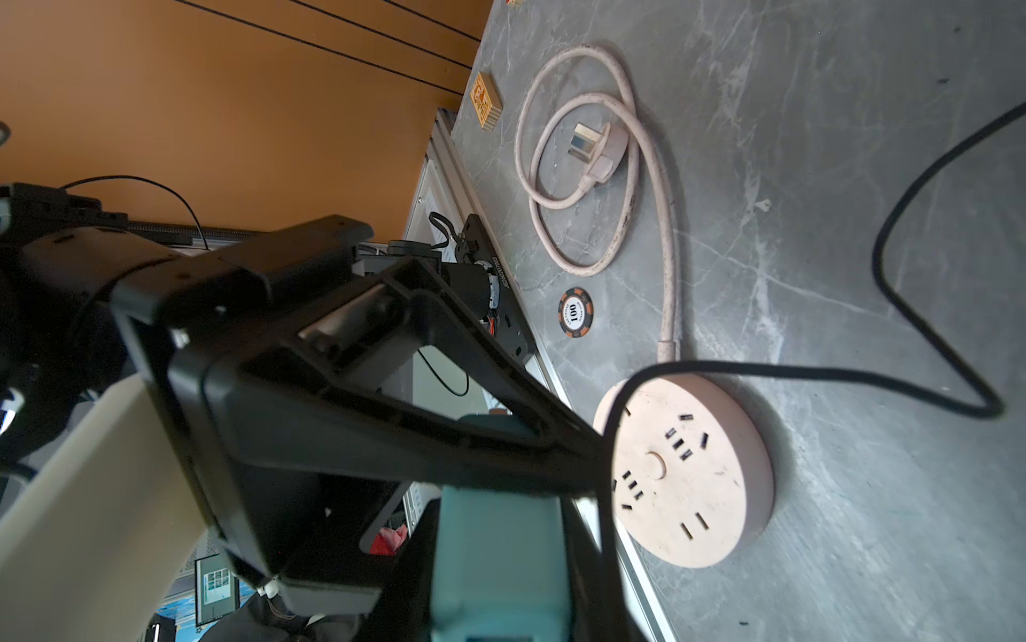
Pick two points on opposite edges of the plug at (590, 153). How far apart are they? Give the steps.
Actual size ≈ 3.8 cm
Endpoints: (569, 146), (618, 163)
Apparent size = √((618 − 569)² + (163 − 146)²) = 52 px
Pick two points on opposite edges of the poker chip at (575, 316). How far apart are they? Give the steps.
Actual size ≈ 3.9 cm
Endpoints: (575, 288), (575, 337)
Apparent size = 337 − 288 = 49 px
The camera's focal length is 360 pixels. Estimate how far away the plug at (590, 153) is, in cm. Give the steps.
Distance = focal length × actual size / apparent size = 360 × 3.8 / 52 = 26.3 cm
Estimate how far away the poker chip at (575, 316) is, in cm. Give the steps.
Distance = focal length × actual size / apparent size = 360 × 3.9 / 49 = 28.7 cm
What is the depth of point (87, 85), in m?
0.413
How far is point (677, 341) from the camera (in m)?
0.232
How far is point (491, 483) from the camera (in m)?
0.077
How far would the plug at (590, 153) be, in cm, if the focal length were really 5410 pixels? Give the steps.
Distance = focal length × actual size / apparent size = 5410 × 3.8 / 52 = 395.3 cm
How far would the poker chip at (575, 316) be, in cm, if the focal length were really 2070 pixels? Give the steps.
Distance = focal length × actual size / apparent size = 2070 × 3.9 / 49 = 164.8 cm
